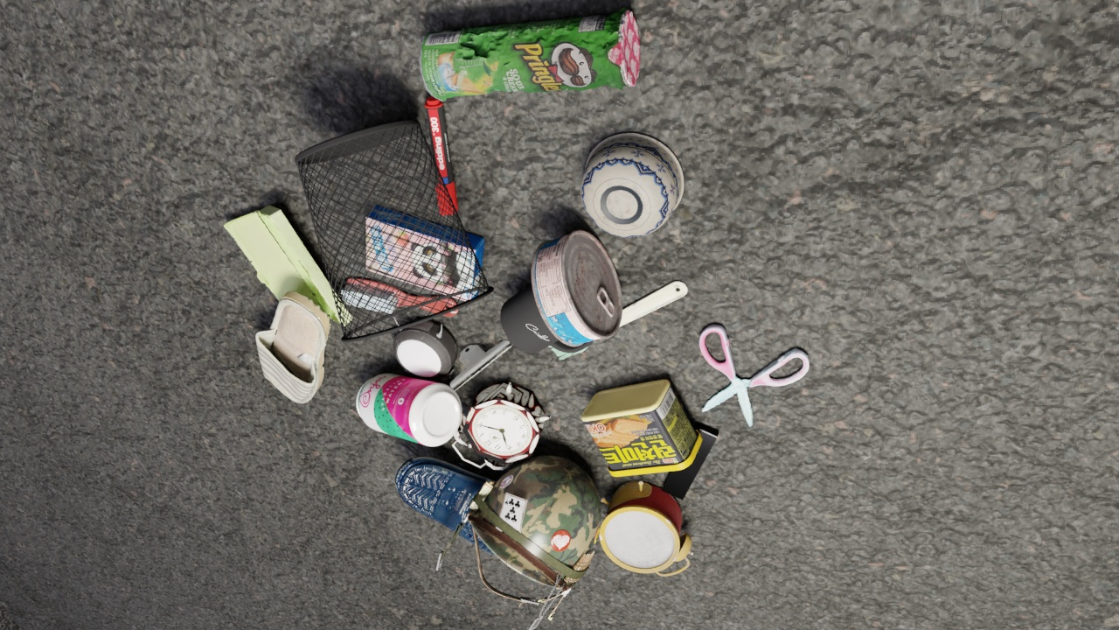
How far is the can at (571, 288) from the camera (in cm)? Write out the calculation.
Opposite edges: (576, 230), (576, 346)
Physical size: about 13.5 cm
Apparent size = 346 - 230 = 116 px
Focal length: about 800 px
Distance from the camera = focal length * physical size / apparent size = 800 * 13.5 / 116 = 93.1 cm
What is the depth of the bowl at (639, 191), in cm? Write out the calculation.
Opposite edges: (631, 131), (631, 237)
Physical size: about 11.6 cm
Apparent size = 237 - 131 = 106 px
Distance from the camera = focal length * physical size / apparent size = 800 * 11.6 / 106 = 87.5 cm
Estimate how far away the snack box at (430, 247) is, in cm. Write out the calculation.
Opposite edges: (366, 236), (480, 271)
Physical size: about 15.5 cm
Apparent size = sqrt((480 - 366)^2 + (271 - 236)^2) = 119 px
Distance from the camera = focal length * physical size / apparent size = 800 * 15.5 / 119 = 104.2 cm
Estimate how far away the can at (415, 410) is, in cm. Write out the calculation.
Opposite edges: (357, 393), (460, 424)
Physical size: about 15.6 cm
Apparent size = sqrt((460 - 357)^2 + (424 - 393)^2) = 108 px
Distance from the camera = focal length * physical size / apparent size = 800 * 15.6 / 108 = 115.6 cm
